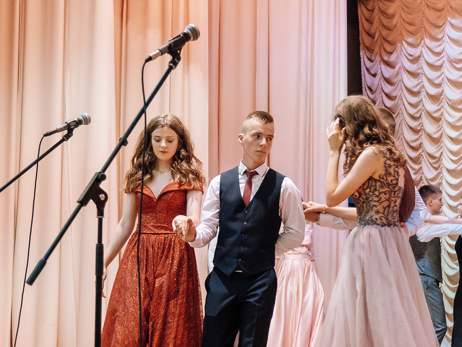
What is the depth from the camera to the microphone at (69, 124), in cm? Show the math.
Edges: (43, 136), (88, 114)
True size across the line of sight ≈ 22.4 cm
Size in the image = sqrt((88 - 43)^2 + (136 - 114)^2) = 50 px
Focal length ≈ 850 px
Depth = focal length * true size / size in the image = 850 * 22.4 / 50 = 380.8 cm
